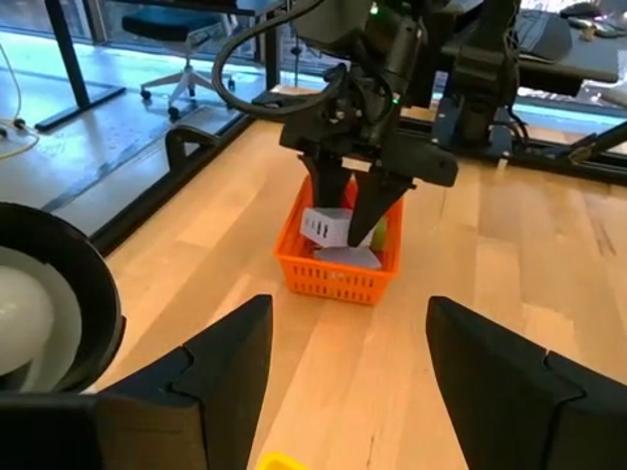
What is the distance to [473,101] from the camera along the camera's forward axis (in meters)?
0.64

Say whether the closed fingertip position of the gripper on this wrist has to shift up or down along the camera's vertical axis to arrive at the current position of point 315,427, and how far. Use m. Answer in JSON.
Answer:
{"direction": "down", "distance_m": 0.126}

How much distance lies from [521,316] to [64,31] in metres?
2.87

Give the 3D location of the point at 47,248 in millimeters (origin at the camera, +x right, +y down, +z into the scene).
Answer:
(-162, 8, 255)

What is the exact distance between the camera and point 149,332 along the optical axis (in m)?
0.38

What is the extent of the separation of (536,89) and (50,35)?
4069mm

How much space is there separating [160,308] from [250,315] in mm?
344

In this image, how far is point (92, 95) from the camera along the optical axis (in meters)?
2.81

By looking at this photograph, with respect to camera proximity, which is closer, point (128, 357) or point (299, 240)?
point (128, 357)

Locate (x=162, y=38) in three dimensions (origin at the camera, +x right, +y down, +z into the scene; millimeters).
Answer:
(-871, -1133, 2427)

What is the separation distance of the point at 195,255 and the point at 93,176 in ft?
6.26

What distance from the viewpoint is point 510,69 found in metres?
0.59

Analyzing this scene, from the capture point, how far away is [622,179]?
24.80 inches

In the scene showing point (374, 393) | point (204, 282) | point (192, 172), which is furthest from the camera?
point (192, 172)

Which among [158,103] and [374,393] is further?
[158,103]

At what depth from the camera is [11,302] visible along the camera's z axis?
21.8cm

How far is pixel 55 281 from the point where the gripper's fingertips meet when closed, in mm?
228

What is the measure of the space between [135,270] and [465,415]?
0.42 m

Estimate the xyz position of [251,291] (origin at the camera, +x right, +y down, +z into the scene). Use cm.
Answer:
(-6.3, 5.7, 42.6)

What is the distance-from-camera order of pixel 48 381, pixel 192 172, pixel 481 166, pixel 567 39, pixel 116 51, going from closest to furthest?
pixel 48 381 < pixel 192 172 < pixel 481 166 < pixel 567 39 < pixel 116 51

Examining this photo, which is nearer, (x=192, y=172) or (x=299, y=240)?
(x=299, y=240)

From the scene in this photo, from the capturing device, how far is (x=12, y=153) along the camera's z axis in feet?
7.28

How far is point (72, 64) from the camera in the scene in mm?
2547

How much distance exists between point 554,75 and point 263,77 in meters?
2.60

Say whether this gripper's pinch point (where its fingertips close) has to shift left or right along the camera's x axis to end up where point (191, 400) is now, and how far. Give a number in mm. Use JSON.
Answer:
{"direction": "left", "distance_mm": 26}

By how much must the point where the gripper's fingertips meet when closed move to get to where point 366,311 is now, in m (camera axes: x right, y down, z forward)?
(0.042, 0.055, 0.304)

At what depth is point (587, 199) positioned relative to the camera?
0.60 metres
